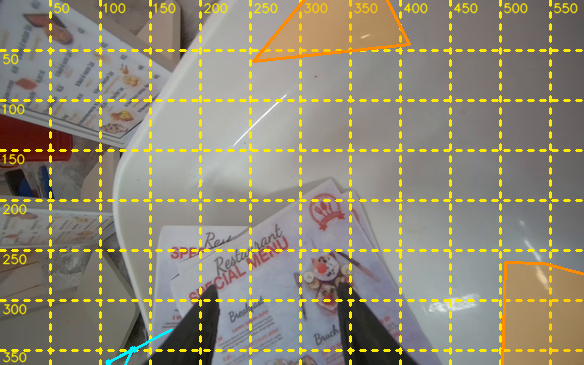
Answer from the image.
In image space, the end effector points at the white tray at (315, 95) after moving up.
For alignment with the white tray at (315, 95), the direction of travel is right.
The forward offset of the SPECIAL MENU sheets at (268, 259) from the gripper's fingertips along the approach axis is 5.2 centimeters.
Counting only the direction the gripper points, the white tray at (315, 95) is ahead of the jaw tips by 9.1 centimeters.
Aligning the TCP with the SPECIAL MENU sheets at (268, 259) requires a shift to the left.
